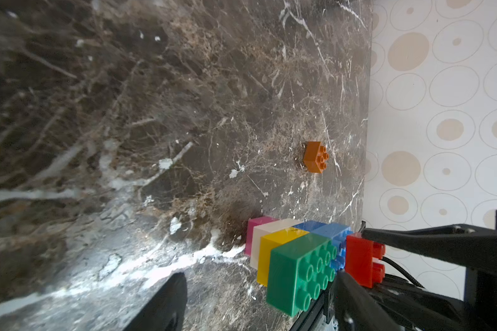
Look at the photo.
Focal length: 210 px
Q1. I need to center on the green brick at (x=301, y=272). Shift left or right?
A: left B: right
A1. B

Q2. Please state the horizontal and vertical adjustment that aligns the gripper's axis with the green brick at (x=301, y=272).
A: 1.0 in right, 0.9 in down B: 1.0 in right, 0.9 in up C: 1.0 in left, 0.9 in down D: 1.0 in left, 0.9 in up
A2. A

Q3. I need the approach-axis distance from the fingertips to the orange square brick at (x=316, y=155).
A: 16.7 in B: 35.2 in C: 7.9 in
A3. C

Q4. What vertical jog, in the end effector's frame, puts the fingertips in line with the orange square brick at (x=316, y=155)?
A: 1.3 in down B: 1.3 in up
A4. A

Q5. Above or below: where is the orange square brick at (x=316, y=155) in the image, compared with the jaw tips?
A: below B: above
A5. B

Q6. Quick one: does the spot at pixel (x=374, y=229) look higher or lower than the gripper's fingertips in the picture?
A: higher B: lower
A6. A

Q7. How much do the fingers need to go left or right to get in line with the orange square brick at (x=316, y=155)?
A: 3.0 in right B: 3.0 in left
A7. A

